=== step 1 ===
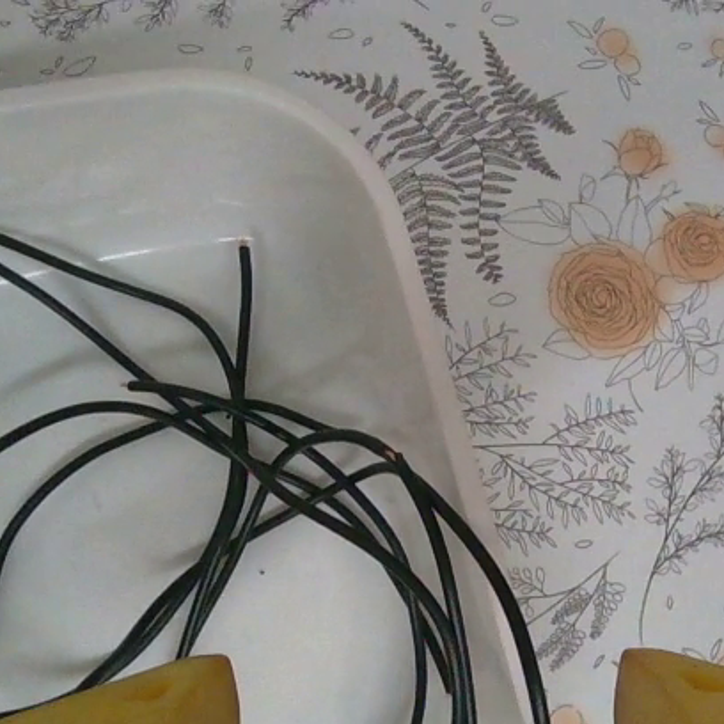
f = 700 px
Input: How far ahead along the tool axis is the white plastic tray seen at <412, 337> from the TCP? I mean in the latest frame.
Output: 3.2 inches
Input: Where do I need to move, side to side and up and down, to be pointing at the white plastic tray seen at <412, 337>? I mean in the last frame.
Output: left: 0.1 inches / up: 0.9 inches
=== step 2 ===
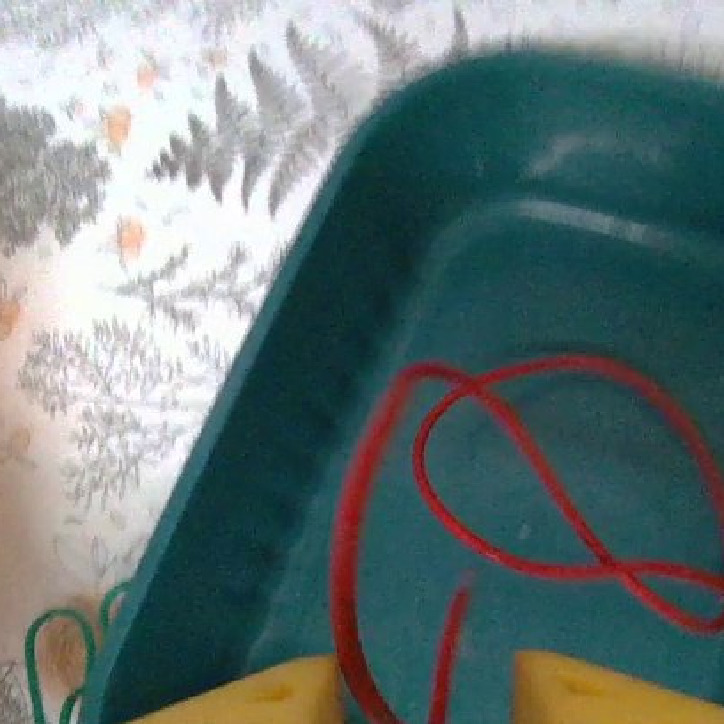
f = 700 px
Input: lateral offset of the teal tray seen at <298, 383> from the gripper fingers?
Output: left: 1.4 inches
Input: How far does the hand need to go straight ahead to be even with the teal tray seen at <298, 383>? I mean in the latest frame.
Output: 4.9 inches
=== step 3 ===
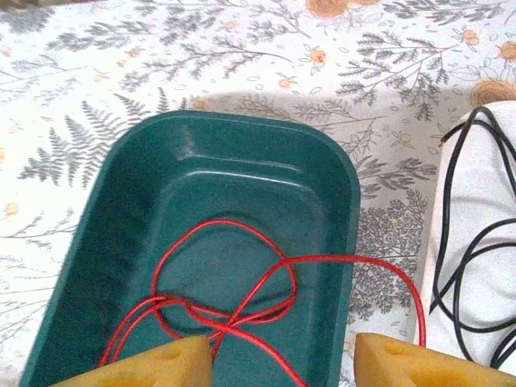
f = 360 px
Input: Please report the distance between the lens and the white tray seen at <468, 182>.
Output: 10.7 inches
